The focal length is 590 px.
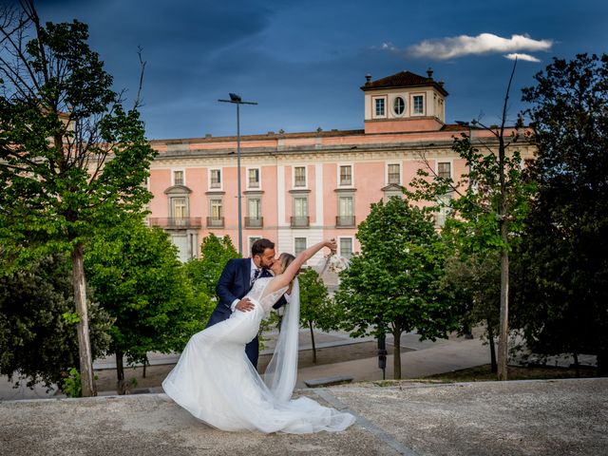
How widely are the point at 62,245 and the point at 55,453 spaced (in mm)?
4181

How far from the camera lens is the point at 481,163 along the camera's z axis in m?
12.4

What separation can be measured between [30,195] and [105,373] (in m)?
12.6

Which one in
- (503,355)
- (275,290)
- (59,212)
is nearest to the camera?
(275,290)

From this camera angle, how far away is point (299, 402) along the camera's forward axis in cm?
620

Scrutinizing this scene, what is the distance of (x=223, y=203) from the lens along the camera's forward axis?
48562 mm

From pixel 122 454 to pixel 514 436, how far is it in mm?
3671

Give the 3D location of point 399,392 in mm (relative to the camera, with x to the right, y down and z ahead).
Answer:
(1198, 2068, 7375)

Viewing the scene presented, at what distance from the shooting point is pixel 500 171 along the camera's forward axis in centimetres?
1219

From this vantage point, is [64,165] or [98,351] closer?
[64,165]

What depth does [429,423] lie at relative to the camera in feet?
19.8

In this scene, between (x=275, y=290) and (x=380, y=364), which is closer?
(x=275, y=290)

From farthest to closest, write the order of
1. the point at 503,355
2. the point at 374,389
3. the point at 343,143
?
the point at 343,143, the point at 503,355, the point at 374,389

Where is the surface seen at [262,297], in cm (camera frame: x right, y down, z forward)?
(-42, 70, 593)

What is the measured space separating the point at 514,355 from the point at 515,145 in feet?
94.5

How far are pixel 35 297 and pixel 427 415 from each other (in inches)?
379

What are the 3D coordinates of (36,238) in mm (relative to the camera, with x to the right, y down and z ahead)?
(-4084, 167, 8977)

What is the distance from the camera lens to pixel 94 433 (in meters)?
5.71

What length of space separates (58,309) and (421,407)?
369 inches

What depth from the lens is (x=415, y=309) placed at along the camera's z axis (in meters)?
17.5

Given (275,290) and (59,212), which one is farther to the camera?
(59,212)

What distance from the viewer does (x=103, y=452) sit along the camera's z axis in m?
5.19

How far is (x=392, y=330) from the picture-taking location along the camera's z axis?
66.6 ft
